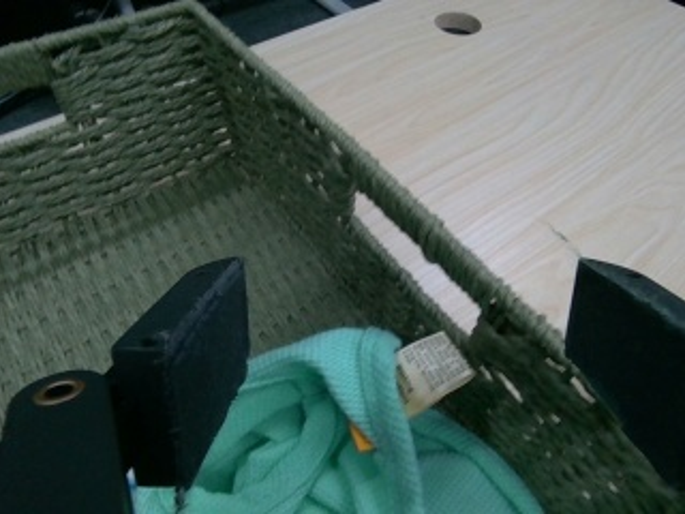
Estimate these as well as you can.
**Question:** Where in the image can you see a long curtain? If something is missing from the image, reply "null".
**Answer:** null

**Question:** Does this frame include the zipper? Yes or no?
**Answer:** No.

